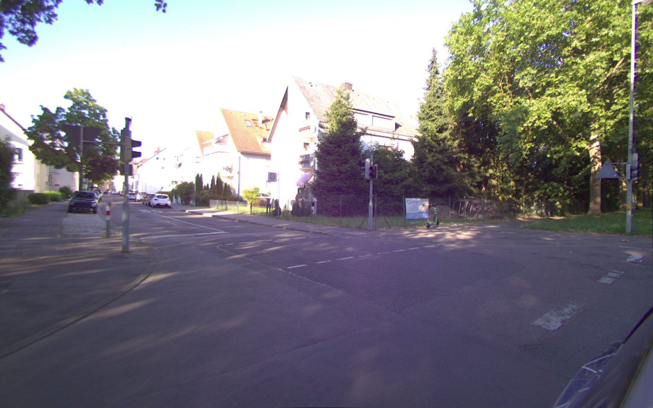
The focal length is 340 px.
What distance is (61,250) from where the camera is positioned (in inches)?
337

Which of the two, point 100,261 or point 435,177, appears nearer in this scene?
point 100,261

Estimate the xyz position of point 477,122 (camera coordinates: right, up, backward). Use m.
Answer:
(14.28, 6.90, -31.05)

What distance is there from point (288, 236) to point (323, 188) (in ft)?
38.0

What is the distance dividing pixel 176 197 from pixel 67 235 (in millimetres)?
37463

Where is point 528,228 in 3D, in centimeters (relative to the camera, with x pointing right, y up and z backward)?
(987, -133, -1619)

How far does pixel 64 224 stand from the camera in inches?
595

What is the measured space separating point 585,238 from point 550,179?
3369 cm

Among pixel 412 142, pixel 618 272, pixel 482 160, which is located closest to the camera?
pixel 618 272

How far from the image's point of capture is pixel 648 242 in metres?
11.2

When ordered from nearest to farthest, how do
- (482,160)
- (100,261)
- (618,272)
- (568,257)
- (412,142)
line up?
1. (618,272)
2. (100,261)
3. (568,257)
4. (412,142)
5. (482,160)

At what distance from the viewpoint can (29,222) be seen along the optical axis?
15941 mm

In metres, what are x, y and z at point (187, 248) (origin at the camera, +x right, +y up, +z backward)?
(-3.85, -1.32, -9.65)

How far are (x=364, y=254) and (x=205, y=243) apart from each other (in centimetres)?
513

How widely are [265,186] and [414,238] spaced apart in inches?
1390

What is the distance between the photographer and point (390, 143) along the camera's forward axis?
91.9 feet

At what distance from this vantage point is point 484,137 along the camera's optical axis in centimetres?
3046

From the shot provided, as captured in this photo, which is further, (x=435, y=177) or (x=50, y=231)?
(x=435, y=177)

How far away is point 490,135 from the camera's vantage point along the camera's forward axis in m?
30.5

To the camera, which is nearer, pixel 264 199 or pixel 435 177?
pixel 435 177

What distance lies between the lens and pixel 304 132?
2919 centimetres

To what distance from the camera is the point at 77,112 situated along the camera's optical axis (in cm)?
2795

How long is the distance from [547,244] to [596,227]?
21.2 ft
